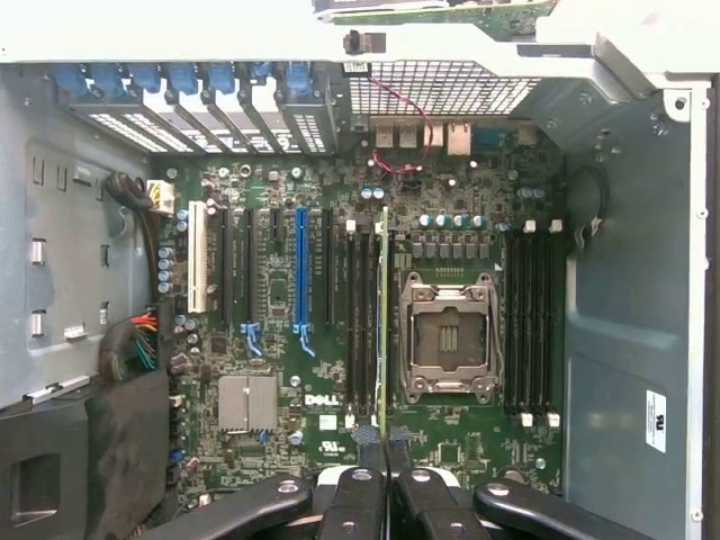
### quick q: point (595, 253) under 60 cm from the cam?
yes

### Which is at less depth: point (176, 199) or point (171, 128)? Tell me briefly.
Looks like point (171, 128).

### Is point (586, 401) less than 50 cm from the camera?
yes

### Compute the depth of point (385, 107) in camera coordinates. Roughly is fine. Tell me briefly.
Depth: 30 cm.

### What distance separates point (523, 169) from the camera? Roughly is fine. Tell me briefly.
Close to 35 cm.

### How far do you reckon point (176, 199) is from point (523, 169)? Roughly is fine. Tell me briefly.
It's about 28 cm.

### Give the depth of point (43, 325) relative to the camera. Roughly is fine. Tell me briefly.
Approximately 24 cm.

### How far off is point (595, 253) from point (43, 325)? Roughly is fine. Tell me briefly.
Straight line: 35 cm.

